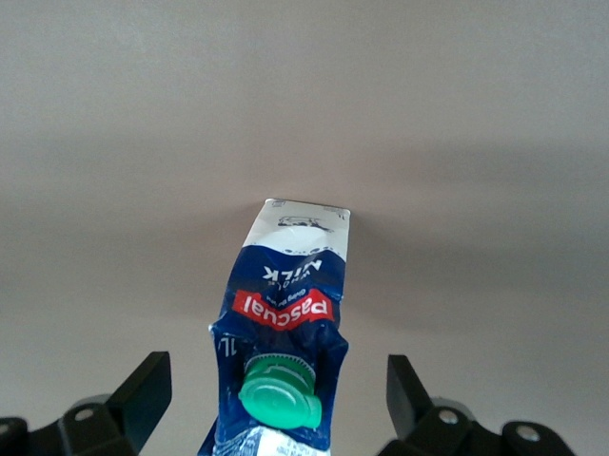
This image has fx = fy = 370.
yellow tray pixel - can't see any yellow tray
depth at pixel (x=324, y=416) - 154 millimetres
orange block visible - false
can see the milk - true
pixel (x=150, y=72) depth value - 292 millimetres
